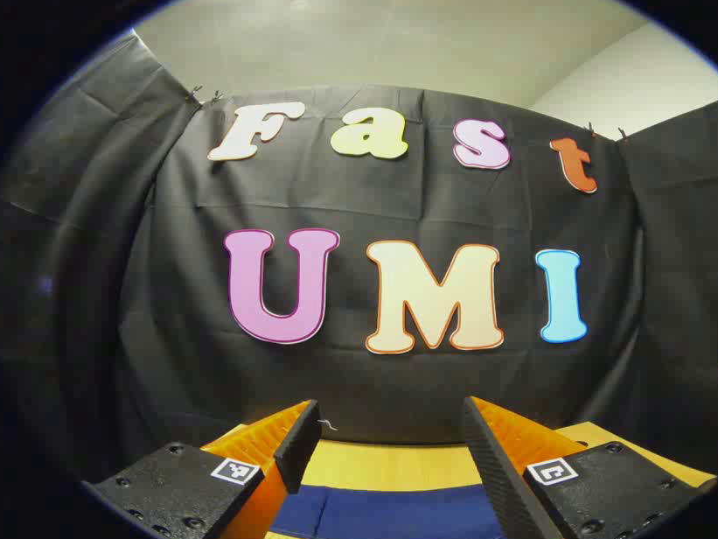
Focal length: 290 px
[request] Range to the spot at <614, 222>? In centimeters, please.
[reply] approximately 58.1cm
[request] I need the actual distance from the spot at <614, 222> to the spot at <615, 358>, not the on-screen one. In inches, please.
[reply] approximately 19.2in
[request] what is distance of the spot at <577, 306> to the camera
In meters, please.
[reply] approximately 0.576m
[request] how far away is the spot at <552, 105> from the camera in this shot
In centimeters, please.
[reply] approximately 110.3cm
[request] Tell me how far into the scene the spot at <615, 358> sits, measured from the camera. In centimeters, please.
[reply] approximately 54.6cm
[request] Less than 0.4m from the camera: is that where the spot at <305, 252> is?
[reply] no
